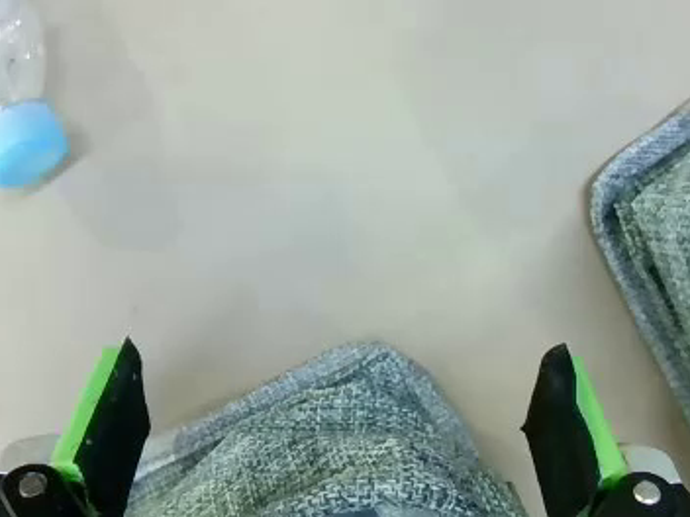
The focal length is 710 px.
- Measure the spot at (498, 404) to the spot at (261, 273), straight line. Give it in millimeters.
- Straight line: 95 mm.
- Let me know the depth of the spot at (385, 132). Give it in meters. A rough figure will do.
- Maybe 0.24 m.
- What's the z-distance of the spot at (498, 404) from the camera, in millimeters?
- The camera is 242 mm from the spot at (498, 404).
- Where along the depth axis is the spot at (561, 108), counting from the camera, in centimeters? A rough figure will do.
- About 24 cm.
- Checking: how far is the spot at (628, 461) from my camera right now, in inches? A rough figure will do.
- 4 in, roughly.
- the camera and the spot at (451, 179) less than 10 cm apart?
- Nope.
